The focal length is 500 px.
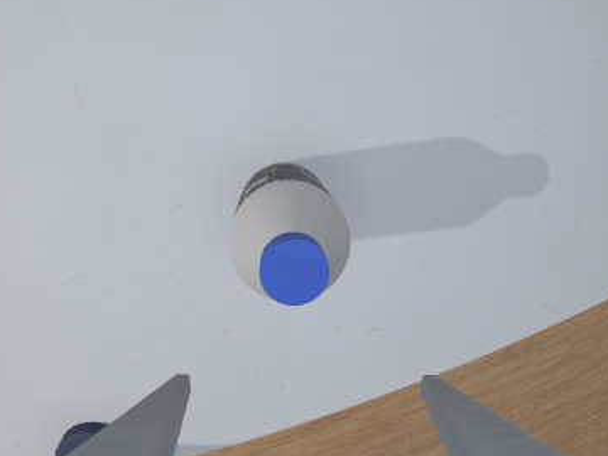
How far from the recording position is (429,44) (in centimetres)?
33.7

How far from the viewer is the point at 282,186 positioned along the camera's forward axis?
247mm

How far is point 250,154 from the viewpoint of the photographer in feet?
1.138

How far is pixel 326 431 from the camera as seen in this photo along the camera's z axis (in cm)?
148.6

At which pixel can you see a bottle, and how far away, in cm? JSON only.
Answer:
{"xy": [291, 252], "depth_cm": 20.9}

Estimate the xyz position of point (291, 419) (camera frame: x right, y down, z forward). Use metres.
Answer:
(-0.010, 0.162, 0.400)

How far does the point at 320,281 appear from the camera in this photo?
212 mm

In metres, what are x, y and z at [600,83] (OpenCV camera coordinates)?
(0.244, -0.123, 0.350)

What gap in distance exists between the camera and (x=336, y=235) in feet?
0.797

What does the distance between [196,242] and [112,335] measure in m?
0.107

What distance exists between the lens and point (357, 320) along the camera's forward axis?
1.254 feet

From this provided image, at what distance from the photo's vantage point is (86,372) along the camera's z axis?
0.378m
